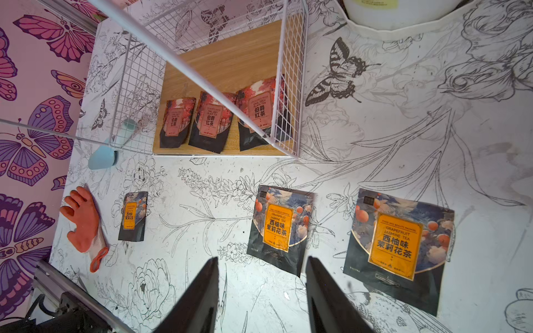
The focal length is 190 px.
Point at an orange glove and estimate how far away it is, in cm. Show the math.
Pixel: (86, 237)
Endpoints: (73, 190), (95, 271)
Span in the image = √((95 − 73)² + (271 − 190)²) = 84 px
Physical span ≈ 21.4 cm
Depth = focal length × physical span / span in the image = 190 × 21.4 / 84 = 48.4 cm
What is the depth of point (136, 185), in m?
0.40
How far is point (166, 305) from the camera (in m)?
0.32
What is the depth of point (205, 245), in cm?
29.9
